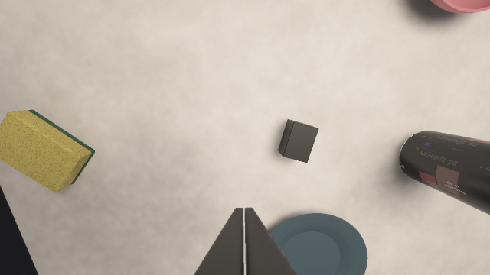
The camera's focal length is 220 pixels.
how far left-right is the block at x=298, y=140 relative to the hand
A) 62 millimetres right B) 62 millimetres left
A)
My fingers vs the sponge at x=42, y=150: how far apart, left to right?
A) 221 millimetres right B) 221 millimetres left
B)
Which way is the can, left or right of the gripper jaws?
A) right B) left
A)
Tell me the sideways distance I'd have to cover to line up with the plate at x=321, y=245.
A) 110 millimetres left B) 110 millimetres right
B)
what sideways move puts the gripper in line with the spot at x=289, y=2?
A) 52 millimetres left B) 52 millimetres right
B)
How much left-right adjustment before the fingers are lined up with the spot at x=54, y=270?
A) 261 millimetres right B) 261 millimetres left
B)
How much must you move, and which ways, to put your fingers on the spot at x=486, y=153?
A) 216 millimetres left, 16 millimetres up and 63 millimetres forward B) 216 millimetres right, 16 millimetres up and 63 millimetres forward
B)
